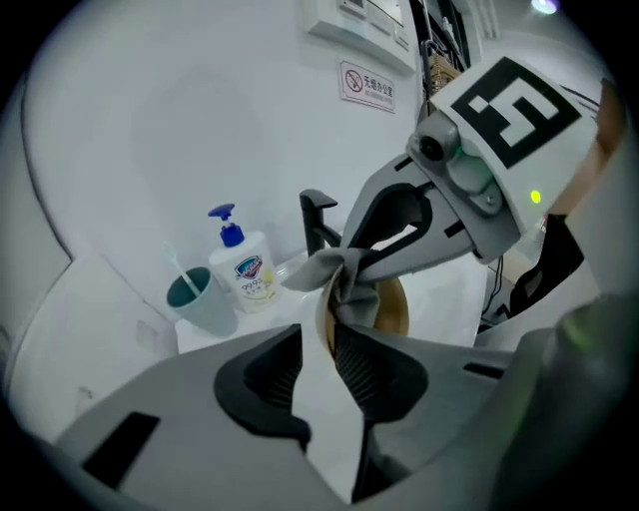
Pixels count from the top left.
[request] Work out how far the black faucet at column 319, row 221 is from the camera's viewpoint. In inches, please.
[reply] Approximately 10.8 inches.
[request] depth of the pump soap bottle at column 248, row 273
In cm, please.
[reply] The pump soap bottle at column 248, row 273 sits about 21.8 centimetres away.
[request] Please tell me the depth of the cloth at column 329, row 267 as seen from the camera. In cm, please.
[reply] Roughly 12.6 centimetres.
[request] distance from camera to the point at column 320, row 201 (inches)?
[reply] 8.1 inches or so.
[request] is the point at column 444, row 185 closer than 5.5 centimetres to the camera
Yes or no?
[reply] no
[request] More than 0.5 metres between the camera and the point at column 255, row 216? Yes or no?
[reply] no
